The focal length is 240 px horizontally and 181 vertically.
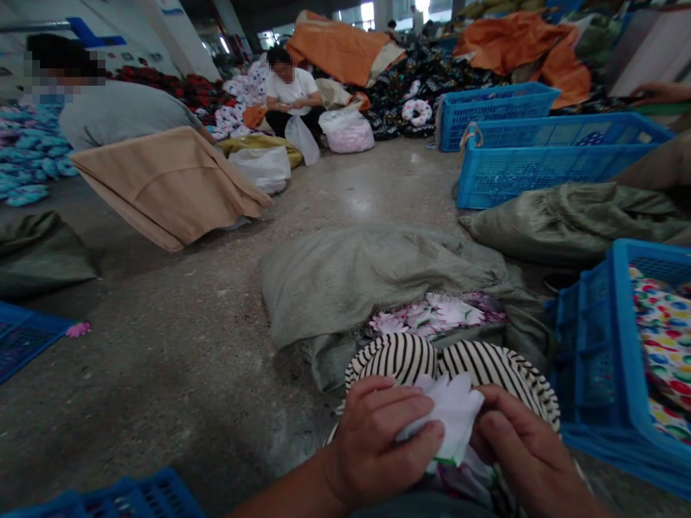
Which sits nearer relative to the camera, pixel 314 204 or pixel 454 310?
pixel 454 310

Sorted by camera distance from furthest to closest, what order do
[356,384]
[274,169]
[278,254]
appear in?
[274,169] > [278,254] > [356,384]

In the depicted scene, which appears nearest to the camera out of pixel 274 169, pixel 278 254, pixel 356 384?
pixel 356 384

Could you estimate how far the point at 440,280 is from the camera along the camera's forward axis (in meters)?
0.721

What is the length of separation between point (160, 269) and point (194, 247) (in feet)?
0.680

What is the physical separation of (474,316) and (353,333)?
1.137 feet

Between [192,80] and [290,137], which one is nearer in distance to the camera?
[290,137]

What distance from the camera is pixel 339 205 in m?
1.501

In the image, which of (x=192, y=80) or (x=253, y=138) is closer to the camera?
(x=253, y=138)

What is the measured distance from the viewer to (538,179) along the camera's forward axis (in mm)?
1033

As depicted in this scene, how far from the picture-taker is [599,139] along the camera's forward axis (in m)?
0.820

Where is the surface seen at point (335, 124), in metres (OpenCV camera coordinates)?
(-0.077, -1.442, 1.863)

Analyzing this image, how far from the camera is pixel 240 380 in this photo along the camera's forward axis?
0.809 m

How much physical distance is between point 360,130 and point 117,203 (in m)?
1.789

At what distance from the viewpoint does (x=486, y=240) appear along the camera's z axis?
0.999m

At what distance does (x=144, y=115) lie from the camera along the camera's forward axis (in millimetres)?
867

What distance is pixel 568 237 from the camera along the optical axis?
69.1cm

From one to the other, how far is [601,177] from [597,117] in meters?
0.461

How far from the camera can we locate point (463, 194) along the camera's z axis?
1.206 meters

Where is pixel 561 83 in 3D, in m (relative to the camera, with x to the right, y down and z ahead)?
(1.771, -1.898, 1.773)

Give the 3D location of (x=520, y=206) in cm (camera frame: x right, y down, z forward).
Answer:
(62.8, -25.3, 81.9)

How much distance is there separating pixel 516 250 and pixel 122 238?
226.9cm

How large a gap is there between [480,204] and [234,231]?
1.386 metres
